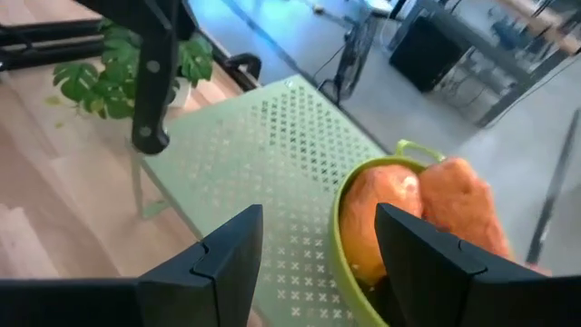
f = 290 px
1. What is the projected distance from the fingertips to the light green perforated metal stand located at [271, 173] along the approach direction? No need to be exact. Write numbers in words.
Seventeen centimetres
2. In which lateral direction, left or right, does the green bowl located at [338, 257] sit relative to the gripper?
Right
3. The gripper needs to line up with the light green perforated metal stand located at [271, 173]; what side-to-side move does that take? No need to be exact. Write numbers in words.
Four centimetres to the left
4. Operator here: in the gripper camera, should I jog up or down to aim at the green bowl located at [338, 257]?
Down
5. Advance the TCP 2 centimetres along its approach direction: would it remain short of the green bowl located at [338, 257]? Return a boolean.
True
